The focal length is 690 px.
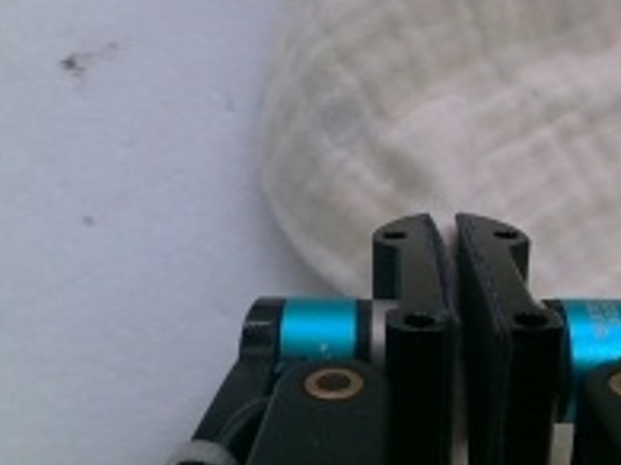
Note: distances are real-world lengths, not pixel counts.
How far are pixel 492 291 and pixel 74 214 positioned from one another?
9.1 centimetres

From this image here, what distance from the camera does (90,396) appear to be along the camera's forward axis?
0.397ft

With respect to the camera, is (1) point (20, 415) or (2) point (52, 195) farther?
(2) point (52, 195)

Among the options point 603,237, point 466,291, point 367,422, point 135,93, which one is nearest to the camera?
point 367,422

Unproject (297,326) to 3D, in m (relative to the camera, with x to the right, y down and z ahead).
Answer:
(-0.001, 0.012, 0.085)

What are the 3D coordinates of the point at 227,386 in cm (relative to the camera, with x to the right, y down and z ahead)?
(-0.9, 1.8, 8.0)

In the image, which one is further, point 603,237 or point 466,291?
point 603,237

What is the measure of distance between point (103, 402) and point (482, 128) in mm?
83

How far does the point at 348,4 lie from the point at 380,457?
0.10 metres

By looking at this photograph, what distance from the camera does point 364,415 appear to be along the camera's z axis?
0.07 m

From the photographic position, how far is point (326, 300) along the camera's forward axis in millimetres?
89

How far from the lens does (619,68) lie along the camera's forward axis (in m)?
0.14

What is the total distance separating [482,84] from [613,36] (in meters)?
0.04

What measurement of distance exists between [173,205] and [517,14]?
0.08m

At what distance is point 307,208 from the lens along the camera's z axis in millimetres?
118

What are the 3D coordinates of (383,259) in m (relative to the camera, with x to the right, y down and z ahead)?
(0.010, 0.004, 0.096)

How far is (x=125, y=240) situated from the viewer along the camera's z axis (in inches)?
5.41

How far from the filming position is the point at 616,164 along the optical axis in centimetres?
12.2

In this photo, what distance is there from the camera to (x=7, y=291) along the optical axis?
0.13 meters

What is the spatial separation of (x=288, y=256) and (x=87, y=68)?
3.01 inches

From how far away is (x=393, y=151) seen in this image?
11.8 centimetres

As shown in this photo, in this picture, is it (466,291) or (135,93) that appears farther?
(135,93)

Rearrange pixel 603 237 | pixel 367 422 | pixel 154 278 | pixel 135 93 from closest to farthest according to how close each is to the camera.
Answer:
1. pixel 367 422
2. pixel 603 237
3. pixel 154 278
4. pixel 135 93
